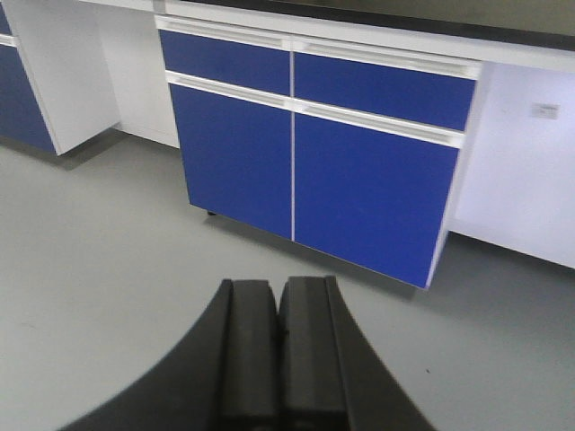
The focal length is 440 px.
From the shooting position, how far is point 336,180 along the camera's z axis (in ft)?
3.591

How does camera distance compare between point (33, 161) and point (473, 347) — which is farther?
point (33, 161)

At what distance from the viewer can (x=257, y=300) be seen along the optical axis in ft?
0.353

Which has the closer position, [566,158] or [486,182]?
[566,158]

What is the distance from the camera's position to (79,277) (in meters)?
1.288

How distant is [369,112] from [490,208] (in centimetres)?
59.9

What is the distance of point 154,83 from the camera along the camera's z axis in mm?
1624

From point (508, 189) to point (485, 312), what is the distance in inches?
13.76

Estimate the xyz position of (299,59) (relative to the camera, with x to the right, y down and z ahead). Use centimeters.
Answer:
(4.6, -29.5, 95.2)

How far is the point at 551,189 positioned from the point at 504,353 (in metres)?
0.450

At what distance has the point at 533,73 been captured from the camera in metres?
1.055

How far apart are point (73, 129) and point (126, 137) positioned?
0.295 m

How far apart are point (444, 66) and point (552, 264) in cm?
82.3

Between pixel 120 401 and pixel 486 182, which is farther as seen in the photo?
pixel 486 182

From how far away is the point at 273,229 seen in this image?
131.4 cm

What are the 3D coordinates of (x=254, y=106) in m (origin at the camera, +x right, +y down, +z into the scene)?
(-0.058, -0.222, 1.082)

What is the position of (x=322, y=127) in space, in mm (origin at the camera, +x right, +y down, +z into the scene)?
(102, -161, 1027)

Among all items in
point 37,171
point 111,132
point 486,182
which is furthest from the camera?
point 111,132

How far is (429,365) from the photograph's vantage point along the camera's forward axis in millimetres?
1060

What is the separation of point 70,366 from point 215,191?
589 mm

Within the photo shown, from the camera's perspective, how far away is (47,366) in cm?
106.0

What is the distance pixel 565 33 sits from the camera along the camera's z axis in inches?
27.15

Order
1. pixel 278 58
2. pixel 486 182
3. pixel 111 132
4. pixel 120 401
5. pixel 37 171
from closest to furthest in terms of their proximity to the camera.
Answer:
pixel 120 401 → pixel 278 58 → pixel 486 182 → pixel 37 171 → pixel 111 132
